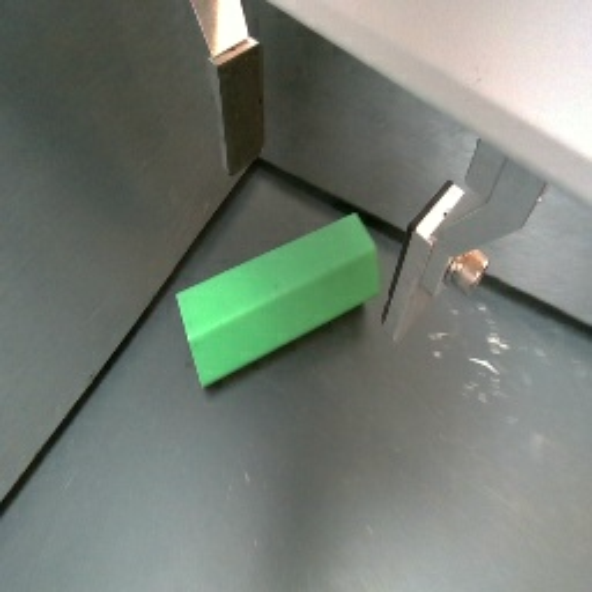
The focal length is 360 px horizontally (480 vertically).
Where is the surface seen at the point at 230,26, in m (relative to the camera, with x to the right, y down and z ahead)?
(-0.021, -0.073, 0.129)

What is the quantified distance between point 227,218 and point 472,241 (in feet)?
0.569

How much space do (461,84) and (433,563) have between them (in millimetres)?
149

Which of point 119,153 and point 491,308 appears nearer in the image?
point 119,153

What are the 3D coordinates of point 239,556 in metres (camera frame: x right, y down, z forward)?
(-0.021, 0.083, 0.155)

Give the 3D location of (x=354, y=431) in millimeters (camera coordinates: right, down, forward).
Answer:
(33, 50, 180)

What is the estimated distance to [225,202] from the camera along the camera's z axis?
0.251 m

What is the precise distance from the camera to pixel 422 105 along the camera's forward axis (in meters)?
0.220

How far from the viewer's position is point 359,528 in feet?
0.526

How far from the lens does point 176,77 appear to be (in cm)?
21.9

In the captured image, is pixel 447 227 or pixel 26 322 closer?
pixel 447 227

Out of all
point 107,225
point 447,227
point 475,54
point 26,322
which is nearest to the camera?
point 475,54

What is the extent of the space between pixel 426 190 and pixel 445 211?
0.122 metres

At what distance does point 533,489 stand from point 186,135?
235 mm

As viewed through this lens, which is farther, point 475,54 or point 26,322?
point 26,322

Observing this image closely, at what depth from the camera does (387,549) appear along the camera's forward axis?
156 mm

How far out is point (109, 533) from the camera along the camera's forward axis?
0.158 m

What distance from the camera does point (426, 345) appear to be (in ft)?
0.665

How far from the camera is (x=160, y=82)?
0.695ft

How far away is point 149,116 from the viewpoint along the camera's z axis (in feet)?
0.677

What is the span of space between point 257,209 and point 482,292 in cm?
14.9

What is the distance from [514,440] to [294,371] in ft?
0.371

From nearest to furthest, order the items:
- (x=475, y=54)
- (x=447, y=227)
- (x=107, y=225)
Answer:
(x=475, y=54) < (x=447, y=227) < (x=107, y=225)
